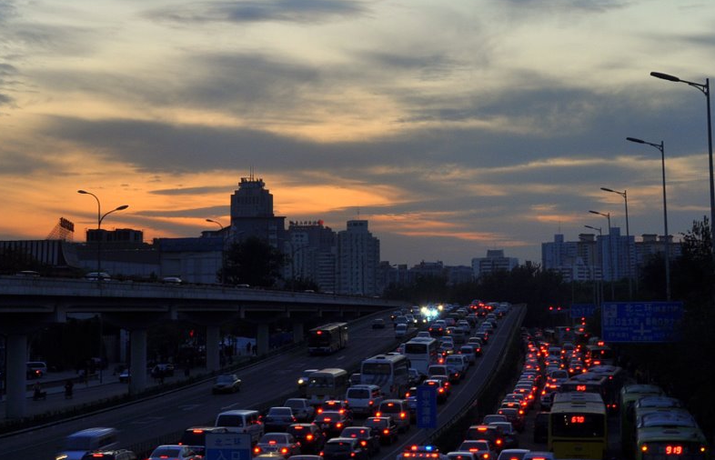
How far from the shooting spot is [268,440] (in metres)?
43.3

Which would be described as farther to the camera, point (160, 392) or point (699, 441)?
point (160, 392)

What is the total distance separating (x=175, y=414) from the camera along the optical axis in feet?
212

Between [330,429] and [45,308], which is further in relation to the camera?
[45,308]

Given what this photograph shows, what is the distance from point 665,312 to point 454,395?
29132 mm

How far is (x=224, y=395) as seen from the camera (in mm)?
74875

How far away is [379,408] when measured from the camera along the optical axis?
57.0 m

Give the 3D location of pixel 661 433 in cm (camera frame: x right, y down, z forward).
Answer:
(883, 590, 2938)

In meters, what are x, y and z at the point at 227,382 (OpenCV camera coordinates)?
(-9.66, 11.36, 75.81)

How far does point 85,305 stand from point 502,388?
30.8 m

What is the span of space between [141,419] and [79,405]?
817 cm

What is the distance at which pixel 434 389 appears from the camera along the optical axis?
43479 millimetres

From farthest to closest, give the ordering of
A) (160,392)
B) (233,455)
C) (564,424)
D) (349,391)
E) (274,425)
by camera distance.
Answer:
1. (160,392)
2. (349,391)
3. (274,425)
4. (564,424)
5. (233,455)

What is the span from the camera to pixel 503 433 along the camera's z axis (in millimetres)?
47124

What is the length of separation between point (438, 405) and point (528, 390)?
6.99 meters

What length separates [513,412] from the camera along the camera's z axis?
184ft

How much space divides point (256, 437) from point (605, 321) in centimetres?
1692

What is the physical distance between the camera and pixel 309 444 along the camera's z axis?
4699 centimetres

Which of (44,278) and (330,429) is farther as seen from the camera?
(44,278)

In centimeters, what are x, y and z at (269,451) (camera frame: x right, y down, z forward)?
(-361, 911, 4179)

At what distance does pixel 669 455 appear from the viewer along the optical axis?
2857 cm

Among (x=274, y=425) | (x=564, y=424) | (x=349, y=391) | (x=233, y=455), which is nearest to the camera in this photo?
(x=233, y=455)

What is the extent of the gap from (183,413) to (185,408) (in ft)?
8.50
